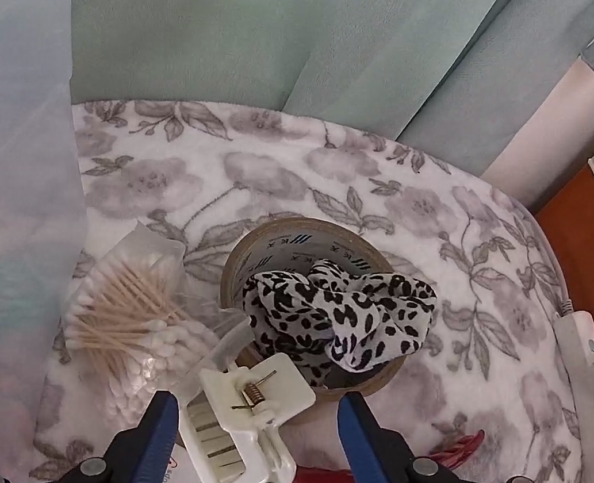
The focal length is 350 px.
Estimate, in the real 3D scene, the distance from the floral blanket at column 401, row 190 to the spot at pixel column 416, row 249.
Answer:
~2.5 inches
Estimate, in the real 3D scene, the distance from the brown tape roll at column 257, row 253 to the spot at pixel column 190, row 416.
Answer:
~2.9 inches
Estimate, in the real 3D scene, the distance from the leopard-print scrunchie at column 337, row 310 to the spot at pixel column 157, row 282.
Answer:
~3.0 inches
